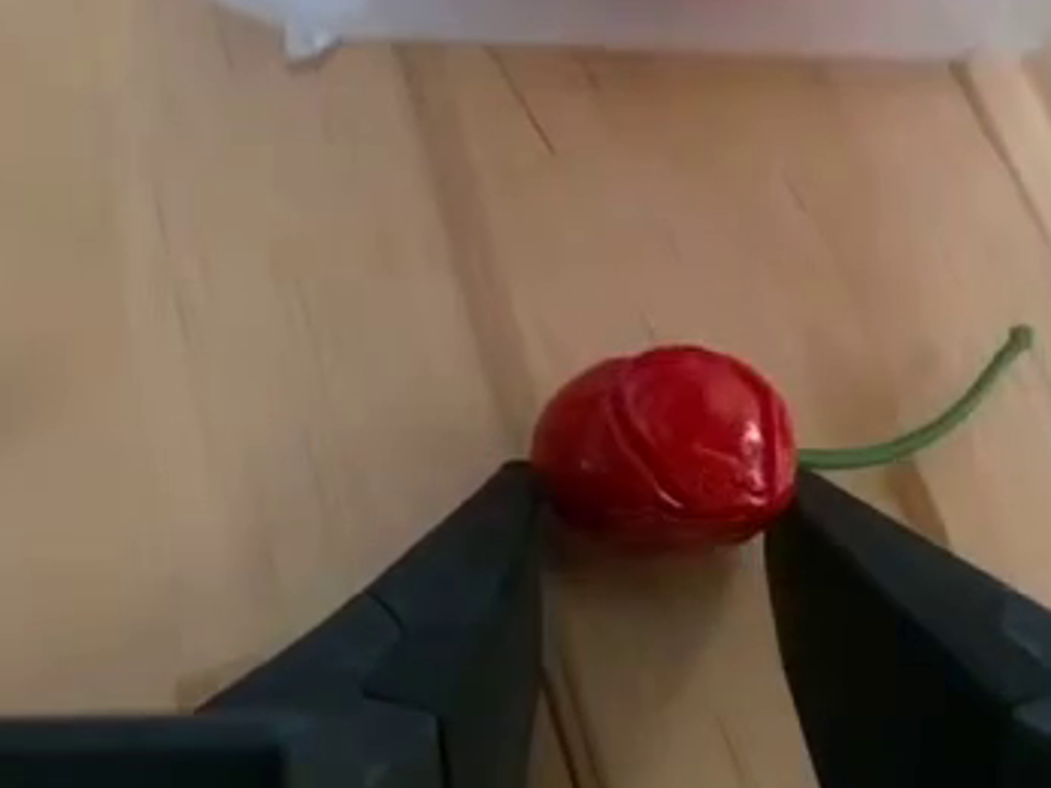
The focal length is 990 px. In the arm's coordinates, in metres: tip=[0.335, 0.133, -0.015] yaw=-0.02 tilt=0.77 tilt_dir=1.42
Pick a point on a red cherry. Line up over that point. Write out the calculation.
Red cherry: pixel (664, 437)
Where the gripper would land: (667, 512)
Error right in the image ≈ -0.004 m
Error up in the image ≈ 0.003 m
Image right, in the arm's axes = (cos(yaw), sin(yaw)) = (cos(-0.02), sin(-0.02)) = (1.000, -0.020)
Image up, in the arm's axes = (-sin(yaw), cos(yaw)) = (0.020, 1.000)
Move = error right * image right + error up * image up = -0.004 * (1.000, -0.020) + 0.003 * (0.020, 1.000) = (-0.004, 0.003) m
New position = tip + move = (0.335, 0.133) + (-0.004, 0.003) = (0.331, 0.136) m
Distance to move = sqrt((-0.004)^2 + 0.003^2) = 0.005 m
Lined up to begin with (within 0.02 m)? 0.005 < 0.02, so yes
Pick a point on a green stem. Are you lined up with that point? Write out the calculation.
Green stem: pixel (925, 434)
Where the gripper would land: (667, 512)
Error right in the image ≈ 0.034 m
Error up in the image ≈ 0.012 m
Image right, in the arm's axes = (cos(yaw), sin(yaw)) = (cos(-0.02), sin(-0.02)) = (1.000, -0.020)
Image up, in the arm's axes = (-sin(yaw), cos(yaw)) = (0.020, 1.000)
Move = error right * image right + error up * image up = 0.034 * (1.000, -0.020) + 0.012 * (0.020, 1.000) = (0.034, 0.011) m
New position = tip + move = (0.335, 0.133) + (0.034, 0.011) = (0.369, 0.144) m
Distance to move = sqrt(0.034^2 + 0.011^2) = 0.036 m
Lined up (within 0.02 m)? 0.036 >= 0.02, so no
